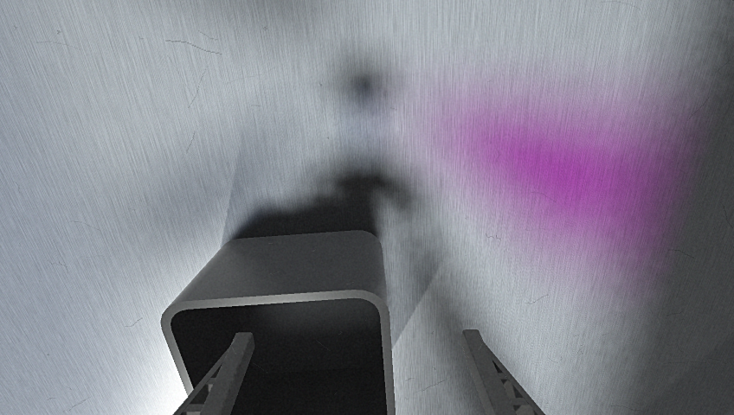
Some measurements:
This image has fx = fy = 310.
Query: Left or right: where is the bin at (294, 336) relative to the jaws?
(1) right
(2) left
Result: 2
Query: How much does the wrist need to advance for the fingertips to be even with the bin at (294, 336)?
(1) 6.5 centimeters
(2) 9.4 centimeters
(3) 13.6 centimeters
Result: 1
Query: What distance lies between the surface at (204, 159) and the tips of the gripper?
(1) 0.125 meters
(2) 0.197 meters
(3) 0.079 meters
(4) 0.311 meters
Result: 1
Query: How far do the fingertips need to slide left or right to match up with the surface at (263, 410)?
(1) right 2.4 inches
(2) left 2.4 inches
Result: 2
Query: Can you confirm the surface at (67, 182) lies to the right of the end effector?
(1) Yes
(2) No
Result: 2
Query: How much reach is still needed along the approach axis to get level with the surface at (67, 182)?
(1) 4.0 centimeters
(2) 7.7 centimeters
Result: 2
